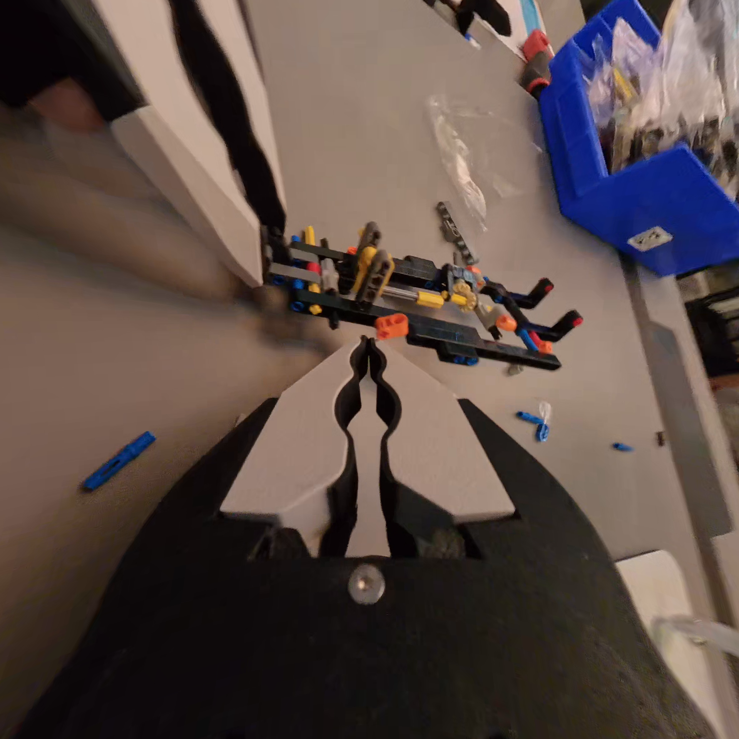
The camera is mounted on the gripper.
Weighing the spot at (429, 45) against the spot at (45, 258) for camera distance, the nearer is the spot at (45, 258).
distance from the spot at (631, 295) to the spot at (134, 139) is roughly 503 mm
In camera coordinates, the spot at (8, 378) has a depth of 107 mm.
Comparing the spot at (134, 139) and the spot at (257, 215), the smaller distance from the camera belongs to the spot at (134, 139).
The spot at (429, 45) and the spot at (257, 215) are 310 mm apart.
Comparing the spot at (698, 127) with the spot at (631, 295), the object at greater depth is the spot at (631, 295).
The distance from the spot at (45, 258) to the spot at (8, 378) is 48 mm.
